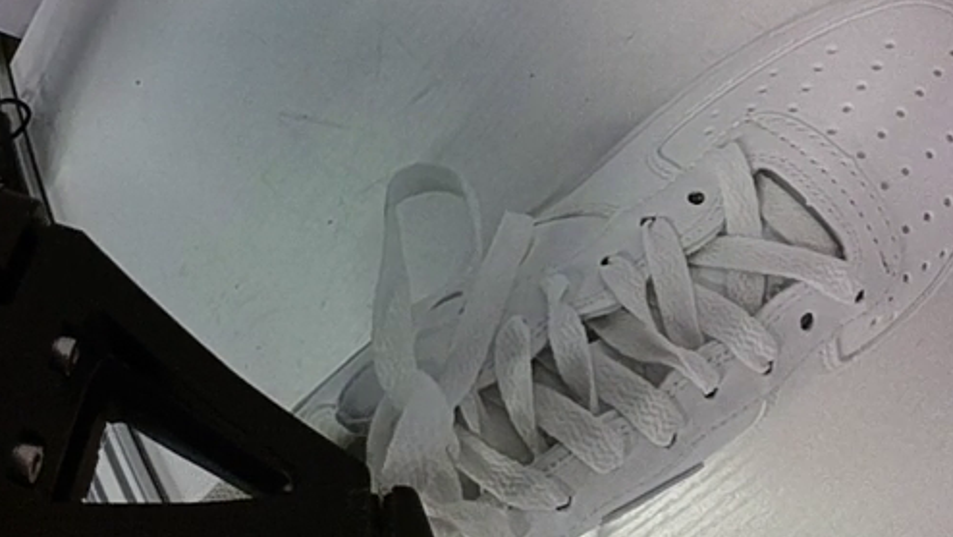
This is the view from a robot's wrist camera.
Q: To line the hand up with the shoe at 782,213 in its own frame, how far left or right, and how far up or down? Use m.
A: It's 0.086 m to the right and 0.022 m up.
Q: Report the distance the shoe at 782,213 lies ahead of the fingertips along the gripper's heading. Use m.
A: Roughly 0.052 m.
